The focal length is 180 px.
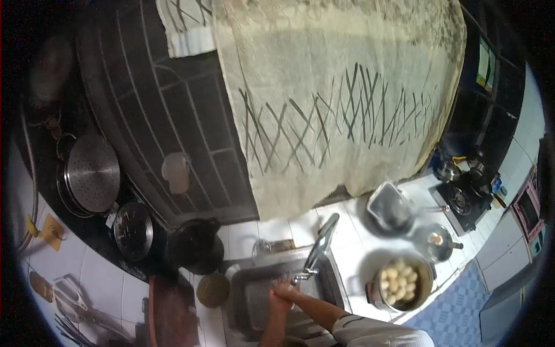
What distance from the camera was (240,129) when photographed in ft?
1.535

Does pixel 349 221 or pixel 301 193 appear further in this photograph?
pixel 349 221

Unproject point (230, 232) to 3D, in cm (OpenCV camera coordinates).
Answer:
(-24.4, 26.0, 81.4)

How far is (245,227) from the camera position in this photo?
832 millimetres

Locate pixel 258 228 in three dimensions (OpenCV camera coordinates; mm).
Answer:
(-107, 236, 822)

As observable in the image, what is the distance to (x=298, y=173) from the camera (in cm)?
62.8

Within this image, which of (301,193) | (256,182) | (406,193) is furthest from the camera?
(406,193)

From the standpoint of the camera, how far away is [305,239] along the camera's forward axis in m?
0.772

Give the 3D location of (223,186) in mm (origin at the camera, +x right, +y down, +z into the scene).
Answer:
(-266, 34, 803)

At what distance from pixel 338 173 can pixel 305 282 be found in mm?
564

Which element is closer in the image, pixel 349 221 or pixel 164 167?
pixel 164 167

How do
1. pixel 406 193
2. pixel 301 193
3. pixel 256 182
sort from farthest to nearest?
pixel 406 193
pixel 301 193
pixel 256 182

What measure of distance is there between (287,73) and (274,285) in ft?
2.265

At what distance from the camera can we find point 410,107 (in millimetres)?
539

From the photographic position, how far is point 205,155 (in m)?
0.706

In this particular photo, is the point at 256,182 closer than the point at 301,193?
Yes

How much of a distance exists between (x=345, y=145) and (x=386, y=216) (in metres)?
0.407

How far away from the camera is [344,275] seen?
641 mm

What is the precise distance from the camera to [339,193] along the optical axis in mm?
919

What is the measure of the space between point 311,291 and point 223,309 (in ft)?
1.485

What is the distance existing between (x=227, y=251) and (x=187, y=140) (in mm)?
523

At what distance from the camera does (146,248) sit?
58.5 cm

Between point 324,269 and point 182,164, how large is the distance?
76.9 centimetres
